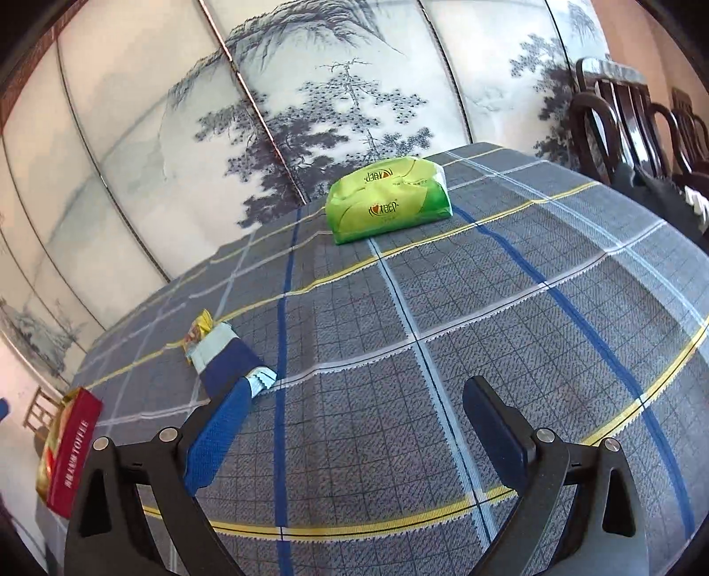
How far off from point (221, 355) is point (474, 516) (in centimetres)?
22.6

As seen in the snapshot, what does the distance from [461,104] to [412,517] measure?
0.823 m

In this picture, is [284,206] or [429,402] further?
[284,206]

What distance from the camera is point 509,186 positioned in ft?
0.922

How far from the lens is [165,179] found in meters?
0.529

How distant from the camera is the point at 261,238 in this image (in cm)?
46.4

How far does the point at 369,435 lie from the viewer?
0.138 metres

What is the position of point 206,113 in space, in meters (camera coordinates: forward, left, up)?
(0.454, 0.350, 0.437)

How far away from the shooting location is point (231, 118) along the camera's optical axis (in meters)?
0.478

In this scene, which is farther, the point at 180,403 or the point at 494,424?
the point at 180,403

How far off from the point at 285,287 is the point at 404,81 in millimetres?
596

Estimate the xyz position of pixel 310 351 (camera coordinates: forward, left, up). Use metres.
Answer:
(0.202, 0.034, -0.039)

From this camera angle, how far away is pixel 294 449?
0.145 metres

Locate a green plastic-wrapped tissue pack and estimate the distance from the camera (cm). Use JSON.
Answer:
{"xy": [388, 201], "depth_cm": 26.8}

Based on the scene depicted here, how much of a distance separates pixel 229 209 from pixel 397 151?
0.452 metres

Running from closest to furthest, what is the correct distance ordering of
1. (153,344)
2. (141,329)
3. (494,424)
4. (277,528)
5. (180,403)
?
(494,424)
(277,528)
(180,403)
(153,344)
(141,329)

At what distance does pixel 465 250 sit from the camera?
0.222 m

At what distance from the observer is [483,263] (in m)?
0.203
